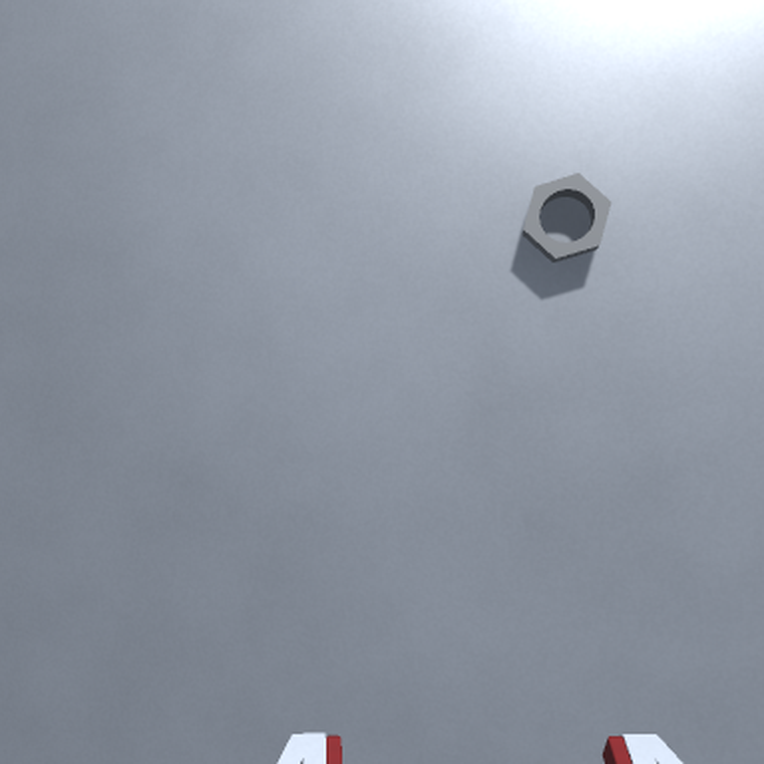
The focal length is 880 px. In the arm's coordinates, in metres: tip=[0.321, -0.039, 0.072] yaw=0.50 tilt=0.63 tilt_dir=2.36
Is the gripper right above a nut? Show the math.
Nut: at (579, 193)
Going straight down, the gripper lands at: (477, 643)
Offset right in the image ≈ 0.017 m
Offset up in the image ≈ 0.079 m
Image right, in the arm's axes = (cos(yaw), sin(yaw)) = (cos(0.50), sin(0.50)) = (0.878, 0.479)
Image up, in the arm's axes = (-sin(yaw), cos(yaw)) = (-0.479, 0.878)
Move = offset right · image right + offset up · image up = 0.017 · (0.878, 0.479) + 0.079 · (-0.479, 0.878) = (-0.023, 0.078) m
New position = tip + move = (0.321, -0.039) + (-0.023, 0.078) = (0.298, 0.039) m
Distance to move = √((-0.023)² + 0.078²) = 0.081 m
Lined up (within 0.02 m)? 0.081 ≥ 0.02, so no
